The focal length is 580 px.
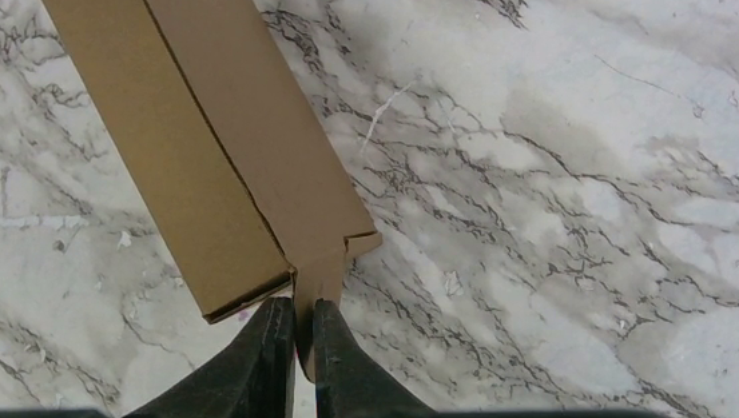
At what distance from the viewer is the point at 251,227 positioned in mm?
173

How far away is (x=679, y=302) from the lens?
0.821 feet

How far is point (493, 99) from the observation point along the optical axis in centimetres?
26.1

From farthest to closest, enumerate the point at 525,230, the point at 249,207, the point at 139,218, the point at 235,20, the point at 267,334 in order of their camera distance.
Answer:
the point at 139,218 > the point at 525,230 > the point at 235,20 > the point at 249,207 > the point at 267,334

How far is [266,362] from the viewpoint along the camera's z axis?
0.100 meters

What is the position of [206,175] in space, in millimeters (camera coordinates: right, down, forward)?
(-50, -10, 176)

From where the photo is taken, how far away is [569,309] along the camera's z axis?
0.837ft

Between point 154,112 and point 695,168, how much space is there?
0.215 m

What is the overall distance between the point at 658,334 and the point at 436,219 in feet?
0.343

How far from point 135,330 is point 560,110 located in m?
0.224

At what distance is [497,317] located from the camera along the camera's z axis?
10.17 inches

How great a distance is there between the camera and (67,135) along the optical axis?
0.934 feet

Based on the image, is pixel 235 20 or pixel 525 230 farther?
pixel 525 230

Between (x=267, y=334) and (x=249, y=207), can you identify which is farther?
(x=249, y=207)

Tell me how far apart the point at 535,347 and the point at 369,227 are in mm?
89

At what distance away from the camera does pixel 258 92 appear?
22.1 cm

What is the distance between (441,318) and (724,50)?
161 mm

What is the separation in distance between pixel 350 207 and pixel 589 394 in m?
0.131

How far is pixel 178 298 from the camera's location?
0.905 ft

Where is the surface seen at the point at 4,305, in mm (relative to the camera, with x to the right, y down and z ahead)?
(-192, 50, 287)

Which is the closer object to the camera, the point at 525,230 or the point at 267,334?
the point at 267,334

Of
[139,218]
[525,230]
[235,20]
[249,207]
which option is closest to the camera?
[249,207]

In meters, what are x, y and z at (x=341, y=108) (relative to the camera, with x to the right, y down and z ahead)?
(-0.014, -0.046, 0.269)
